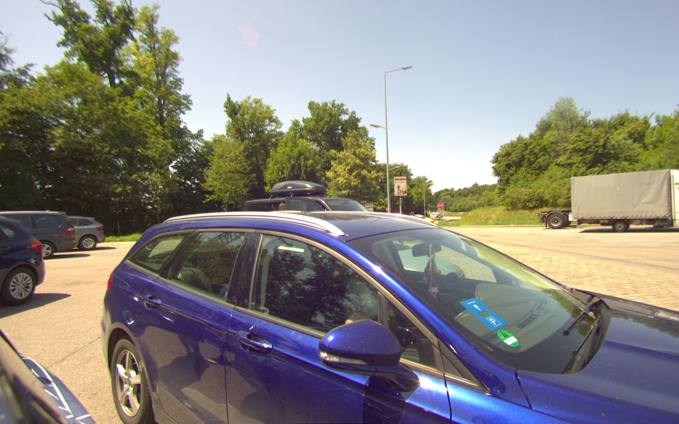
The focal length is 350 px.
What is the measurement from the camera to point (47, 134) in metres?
25.6

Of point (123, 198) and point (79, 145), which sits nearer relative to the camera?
point (79, 145)

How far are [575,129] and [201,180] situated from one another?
154ft

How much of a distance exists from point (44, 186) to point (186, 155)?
560 inches

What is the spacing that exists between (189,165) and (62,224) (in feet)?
98.0

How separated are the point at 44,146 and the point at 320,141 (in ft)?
164

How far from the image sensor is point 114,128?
29.9 meters

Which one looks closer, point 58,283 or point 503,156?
point 58,283

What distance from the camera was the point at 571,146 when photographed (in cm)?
3776

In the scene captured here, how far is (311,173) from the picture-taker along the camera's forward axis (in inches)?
1392

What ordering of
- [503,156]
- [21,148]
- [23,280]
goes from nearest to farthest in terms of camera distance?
[23,280] → [21,148] → [503,156]

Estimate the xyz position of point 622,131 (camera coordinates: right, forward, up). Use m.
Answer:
(29.12, 35.65, 7.75)

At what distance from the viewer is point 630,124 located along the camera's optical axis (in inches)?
1582

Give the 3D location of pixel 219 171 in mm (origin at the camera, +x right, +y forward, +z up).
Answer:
(-10411, 31986, 3429)

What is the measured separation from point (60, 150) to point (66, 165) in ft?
6.83

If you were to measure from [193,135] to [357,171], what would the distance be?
28.4 m

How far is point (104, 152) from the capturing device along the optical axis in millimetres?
24610

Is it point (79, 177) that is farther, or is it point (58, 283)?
point (79, 177)

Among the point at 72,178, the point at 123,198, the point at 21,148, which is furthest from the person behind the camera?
the point at 123,198

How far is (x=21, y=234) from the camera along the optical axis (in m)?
6.37

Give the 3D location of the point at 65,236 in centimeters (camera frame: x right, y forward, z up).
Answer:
(-1005, 1321, -94)

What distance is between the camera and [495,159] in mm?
49503

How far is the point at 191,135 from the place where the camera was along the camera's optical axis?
4311 cm
